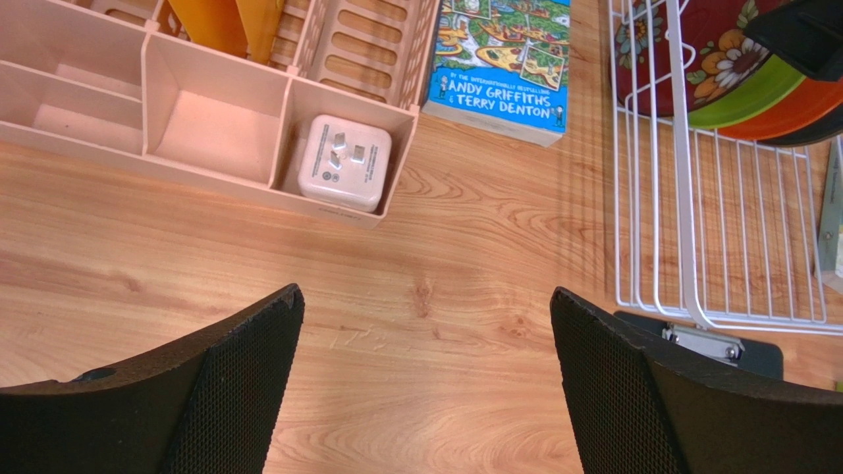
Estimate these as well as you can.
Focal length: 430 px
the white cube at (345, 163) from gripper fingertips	16.9cm.
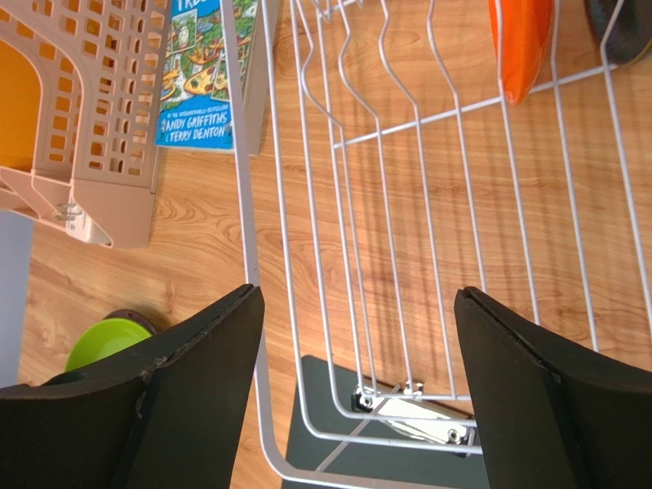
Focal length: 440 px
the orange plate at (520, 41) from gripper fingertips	15.7cm.
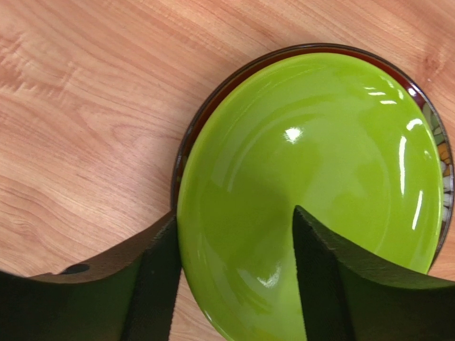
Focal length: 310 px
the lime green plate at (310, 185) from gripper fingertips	3.7cm.
